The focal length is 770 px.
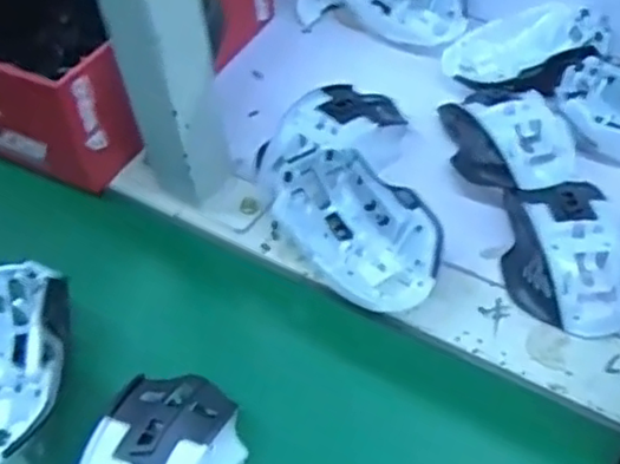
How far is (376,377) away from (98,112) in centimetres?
23.7

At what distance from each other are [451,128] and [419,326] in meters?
0.156

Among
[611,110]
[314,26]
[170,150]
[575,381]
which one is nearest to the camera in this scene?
[575,381]

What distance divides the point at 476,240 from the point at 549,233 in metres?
0.052

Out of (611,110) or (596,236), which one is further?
(611,110)

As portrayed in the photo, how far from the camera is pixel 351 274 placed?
449mm

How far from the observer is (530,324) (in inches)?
16.74

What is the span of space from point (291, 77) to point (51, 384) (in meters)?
0.306

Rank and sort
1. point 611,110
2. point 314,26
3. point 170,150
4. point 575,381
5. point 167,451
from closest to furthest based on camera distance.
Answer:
point 167,451
point 575,381
point 170,150
point 611,110
point 314,26

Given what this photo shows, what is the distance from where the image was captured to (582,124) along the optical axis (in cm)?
48.7

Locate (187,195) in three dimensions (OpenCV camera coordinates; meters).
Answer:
(-0.079, -0.023, 0.492)

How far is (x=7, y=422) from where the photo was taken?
1.241ft

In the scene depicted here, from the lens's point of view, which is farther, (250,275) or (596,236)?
(250,275)

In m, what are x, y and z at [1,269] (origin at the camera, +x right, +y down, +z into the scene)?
(-0.171, 0.021, 0.425)

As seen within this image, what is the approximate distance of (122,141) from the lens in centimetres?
50.7

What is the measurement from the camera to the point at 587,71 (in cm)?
51.1

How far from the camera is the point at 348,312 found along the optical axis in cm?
45.5

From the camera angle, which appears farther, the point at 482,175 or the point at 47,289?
the point at 482,175

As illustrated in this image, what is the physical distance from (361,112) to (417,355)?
0.556 feet

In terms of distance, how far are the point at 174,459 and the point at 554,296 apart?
0.218m

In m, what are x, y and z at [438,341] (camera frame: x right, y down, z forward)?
(0.071, 0.061, 0.421)

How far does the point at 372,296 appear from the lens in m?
0.421

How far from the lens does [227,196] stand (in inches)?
19.75
